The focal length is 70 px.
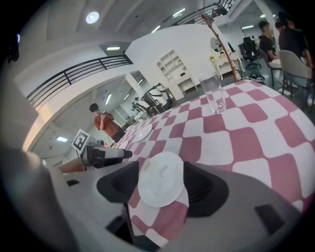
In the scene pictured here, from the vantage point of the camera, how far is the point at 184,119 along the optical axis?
325mm

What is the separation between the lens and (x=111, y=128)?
1558mm

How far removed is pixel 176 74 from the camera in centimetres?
285.7

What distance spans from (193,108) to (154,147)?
26.0 centimetres

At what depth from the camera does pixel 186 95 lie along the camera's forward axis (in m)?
2.888

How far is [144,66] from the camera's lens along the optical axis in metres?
3.015

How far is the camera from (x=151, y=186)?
0.167 m

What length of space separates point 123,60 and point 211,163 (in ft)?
16.297

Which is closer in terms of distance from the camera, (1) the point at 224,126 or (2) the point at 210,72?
(1) the point at 224,126

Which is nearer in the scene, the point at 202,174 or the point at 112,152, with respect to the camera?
the point at 202,174

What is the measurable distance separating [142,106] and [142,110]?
0.736 meters

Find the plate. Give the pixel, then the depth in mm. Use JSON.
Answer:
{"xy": [161, 178], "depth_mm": 173}

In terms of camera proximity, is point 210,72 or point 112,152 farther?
point 210,72

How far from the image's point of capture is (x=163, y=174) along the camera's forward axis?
0.180 m

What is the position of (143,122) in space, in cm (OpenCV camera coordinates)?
(-16.1, -2.9, 70.4)

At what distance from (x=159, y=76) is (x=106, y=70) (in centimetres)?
225.8

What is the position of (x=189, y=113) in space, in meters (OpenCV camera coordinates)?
(0.138, -0.061, 0.336)

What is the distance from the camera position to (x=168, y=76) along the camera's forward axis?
118.84 inches
